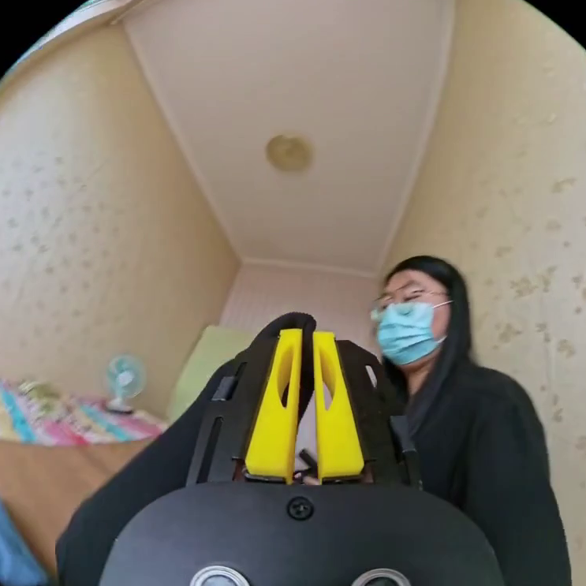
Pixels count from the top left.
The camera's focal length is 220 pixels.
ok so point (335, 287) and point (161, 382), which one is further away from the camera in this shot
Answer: point (335, 287)
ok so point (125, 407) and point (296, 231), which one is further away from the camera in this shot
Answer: point (296, 231)
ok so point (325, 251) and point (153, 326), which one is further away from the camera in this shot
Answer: point (325, 251)
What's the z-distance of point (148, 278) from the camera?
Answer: 1.98 metres
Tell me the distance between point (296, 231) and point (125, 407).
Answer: 2.74 metres
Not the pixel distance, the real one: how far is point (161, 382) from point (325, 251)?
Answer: 2.73 metres
